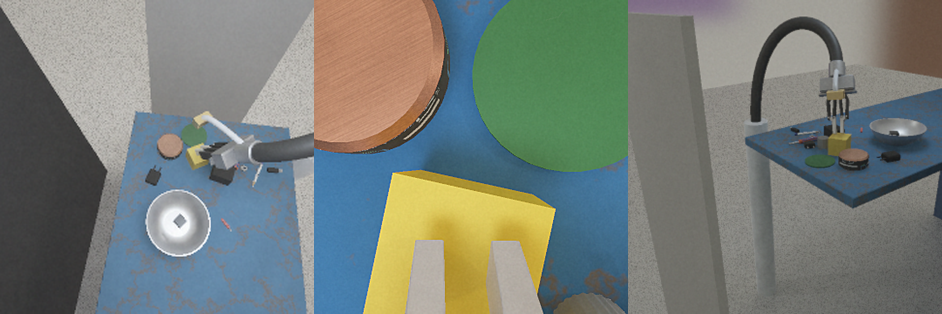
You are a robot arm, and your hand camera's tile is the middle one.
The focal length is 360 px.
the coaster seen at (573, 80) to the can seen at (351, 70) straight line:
3.9 in
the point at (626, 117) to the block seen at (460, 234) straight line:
3.9 in
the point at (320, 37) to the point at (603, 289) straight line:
6.6 in
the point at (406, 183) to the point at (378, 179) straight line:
2.4 in
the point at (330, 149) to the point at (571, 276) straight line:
4.8 in
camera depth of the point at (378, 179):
7.0 in
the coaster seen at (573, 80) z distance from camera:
6.7 in
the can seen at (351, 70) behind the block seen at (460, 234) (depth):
0.9 in
